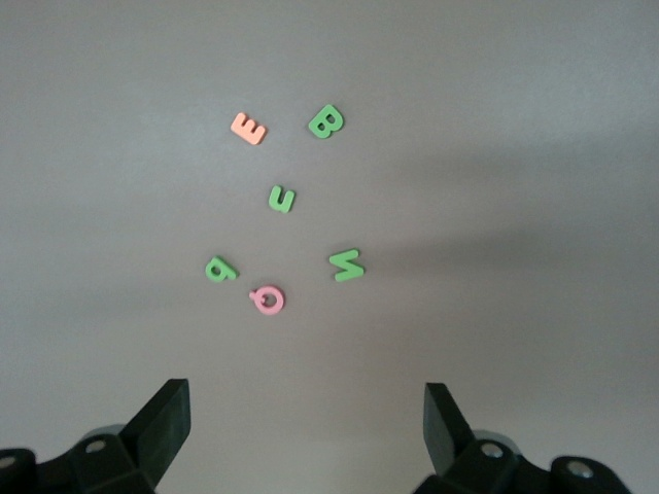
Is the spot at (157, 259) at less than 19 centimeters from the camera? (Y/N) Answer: N.
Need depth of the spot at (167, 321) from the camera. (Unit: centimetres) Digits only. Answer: 46.5
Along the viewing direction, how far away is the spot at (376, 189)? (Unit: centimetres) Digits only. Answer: 41.4
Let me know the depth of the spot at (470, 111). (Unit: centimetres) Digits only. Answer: 39.0
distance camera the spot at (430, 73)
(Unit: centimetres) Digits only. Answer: 38.4
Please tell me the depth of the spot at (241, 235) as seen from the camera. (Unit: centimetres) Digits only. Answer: 43.4
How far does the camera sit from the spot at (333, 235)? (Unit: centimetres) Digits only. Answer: 42.8
